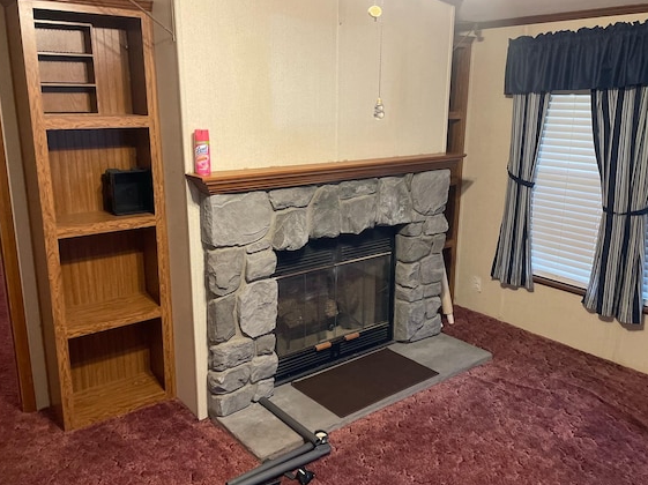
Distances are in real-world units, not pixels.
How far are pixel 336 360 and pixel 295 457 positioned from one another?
0.95 metres

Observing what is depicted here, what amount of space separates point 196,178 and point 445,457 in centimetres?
170

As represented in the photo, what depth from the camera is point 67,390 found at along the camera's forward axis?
266 centimetres

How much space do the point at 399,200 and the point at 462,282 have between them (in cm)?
132

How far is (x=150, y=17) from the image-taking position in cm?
247

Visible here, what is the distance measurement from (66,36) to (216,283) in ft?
4.39

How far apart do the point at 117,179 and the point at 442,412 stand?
2028mm

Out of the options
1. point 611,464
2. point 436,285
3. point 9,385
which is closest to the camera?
point 611,464

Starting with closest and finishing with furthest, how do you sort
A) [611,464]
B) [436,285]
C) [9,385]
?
1. [611,464]
2. [9,385]
3. [436,285]

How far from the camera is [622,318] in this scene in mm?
3340

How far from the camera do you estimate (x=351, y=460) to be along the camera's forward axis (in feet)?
8.39

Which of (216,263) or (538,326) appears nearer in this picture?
(216,263)

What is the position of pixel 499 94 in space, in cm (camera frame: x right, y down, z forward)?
(121, -102, 382)

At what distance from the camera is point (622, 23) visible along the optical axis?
3063 mm

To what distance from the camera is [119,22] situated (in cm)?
262

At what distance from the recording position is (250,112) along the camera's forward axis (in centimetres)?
264

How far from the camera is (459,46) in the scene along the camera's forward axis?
3.90m

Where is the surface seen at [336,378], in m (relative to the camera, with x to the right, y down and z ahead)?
(0.07, 0.77, 3.20)

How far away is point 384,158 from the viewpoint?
10.7 feet

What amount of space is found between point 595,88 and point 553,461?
81.3 inches

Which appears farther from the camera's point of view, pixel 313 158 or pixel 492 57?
pixel 492 57

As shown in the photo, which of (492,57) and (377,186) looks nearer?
(377,186)

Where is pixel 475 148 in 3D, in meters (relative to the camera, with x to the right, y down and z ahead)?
(1.11, -0.69, 4.07)
